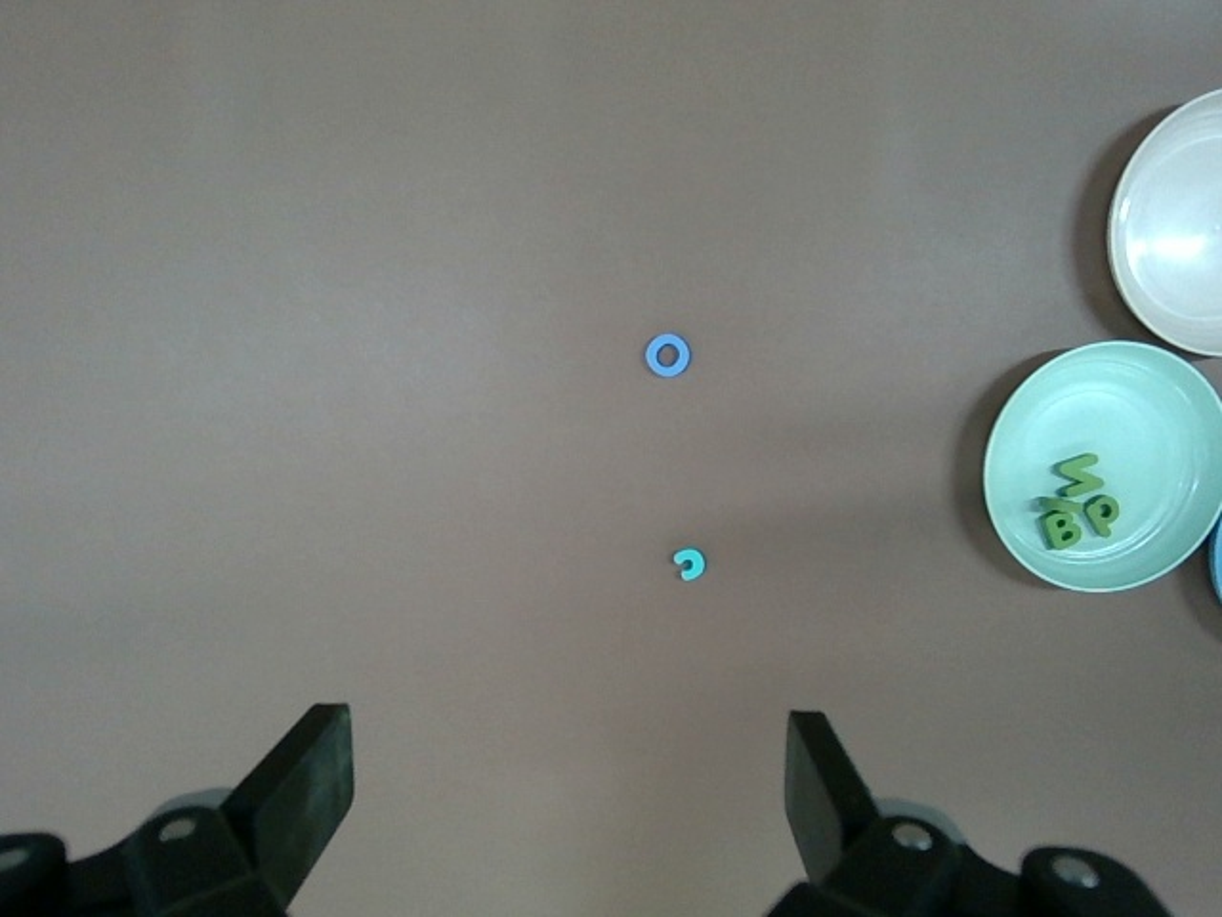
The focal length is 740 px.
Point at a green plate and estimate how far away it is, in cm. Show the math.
Pixel: (1121, 402)
Edges: (1102, 342), (1102, 591)
Span in pixels = 591 - 342 = 249 px
Physical span ≈ 19.8 cm
Distance = focal length × physical span / span in pixels = 740 × 19.8 / 249 = 58.8 cm
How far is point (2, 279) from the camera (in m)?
0.564
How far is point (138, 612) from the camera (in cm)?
59.8
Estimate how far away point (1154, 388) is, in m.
0.582
